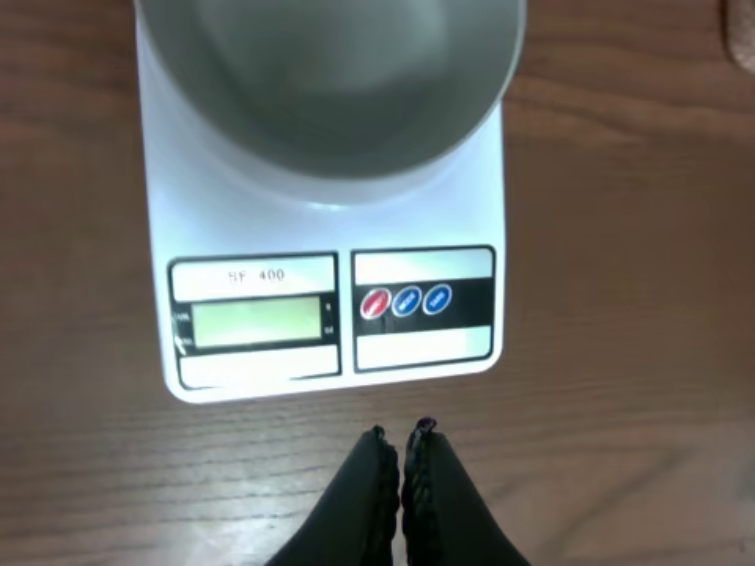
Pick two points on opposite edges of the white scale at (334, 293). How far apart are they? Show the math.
True size ≈ 15.0 cm
Edges: (149, 215), (502, 193)
Size in the image = √((502 − 149)² + (215 − 193)²) = 354 px
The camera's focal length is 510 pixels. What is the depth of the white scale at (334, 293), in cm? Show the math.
Distance = focal length × true size / size in the image = 510 × 15.0 / 354 = 21.6 cm
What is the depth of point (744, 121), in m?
0.30
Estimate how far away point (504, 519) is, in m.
0.27
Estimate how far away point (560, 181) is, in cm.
27.0
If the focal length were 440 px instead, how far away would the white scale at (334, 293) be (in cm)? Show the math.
Distance = focal length × true size / size in the image = 440 × 15.0 / 354 = 18.6 cm
